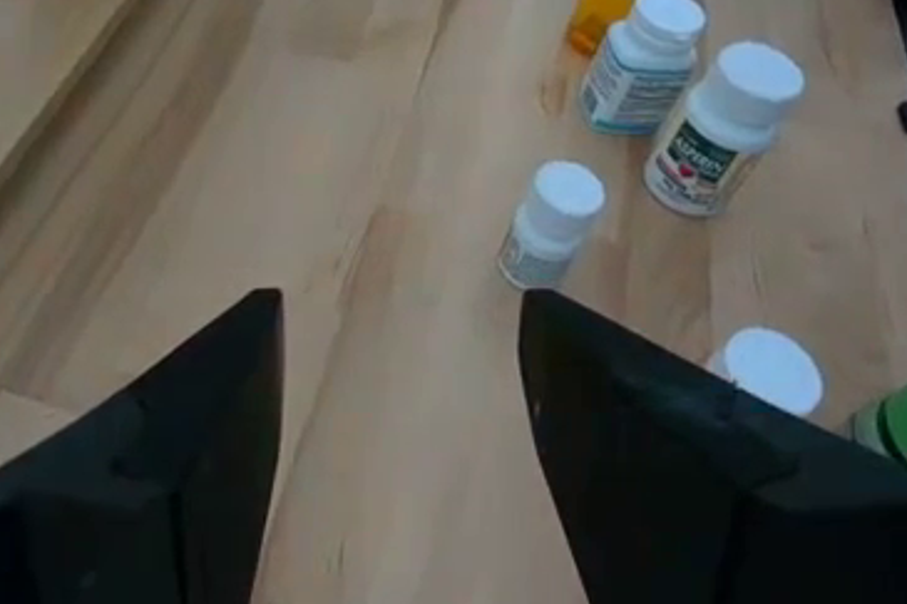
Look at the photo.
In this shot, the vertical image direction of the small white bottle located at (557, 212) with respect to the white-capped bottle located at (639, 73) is down.
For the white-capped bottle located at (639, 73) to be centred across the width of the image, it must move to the left.
